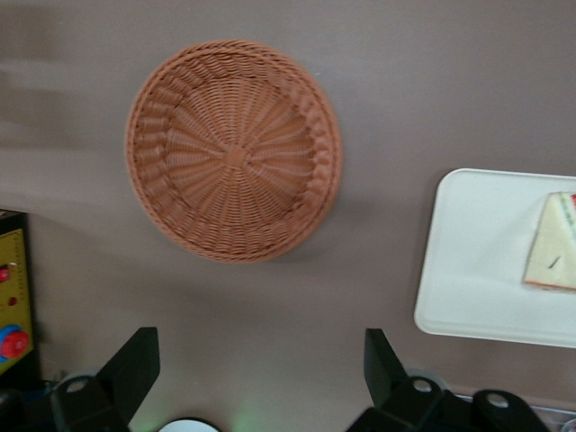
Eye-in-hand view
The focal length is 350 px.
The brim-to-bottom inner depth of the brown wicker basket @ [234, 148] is 4.6cm.
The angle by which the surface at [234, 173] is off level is 2°.
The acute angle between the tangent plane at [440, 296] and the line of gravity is 90°.
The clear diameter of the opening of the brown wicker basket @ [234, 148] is 27.3cm.
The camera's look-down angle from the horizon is 74°.
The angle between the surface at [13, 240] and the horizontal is 87°.
